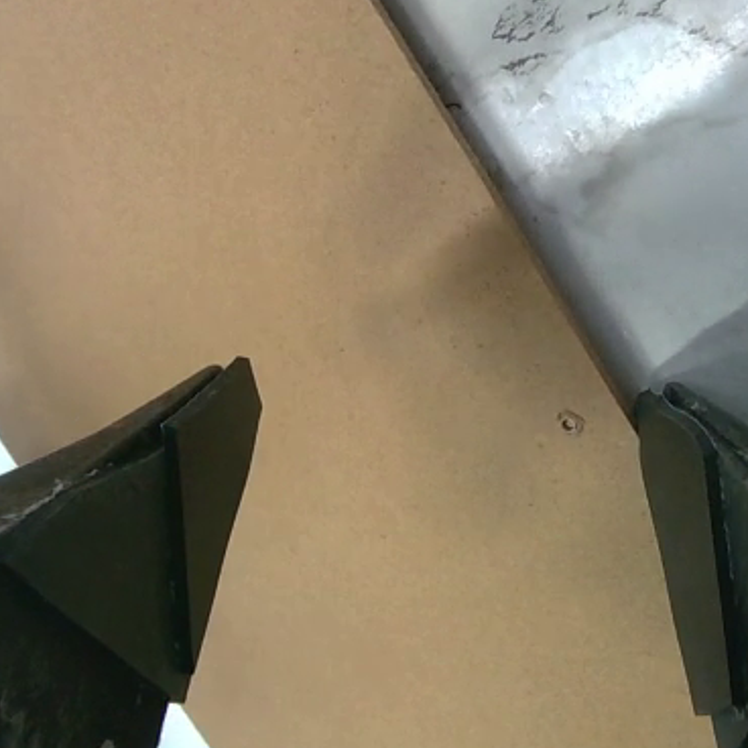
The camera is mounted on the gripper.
Input: On which side, left or right, of the fingers is the brown backing board at x=133, y=137?
Output: left
Input: What's the camera depth reading for the brown backing board at x=133, y=137 in millimetres?
Output: 207
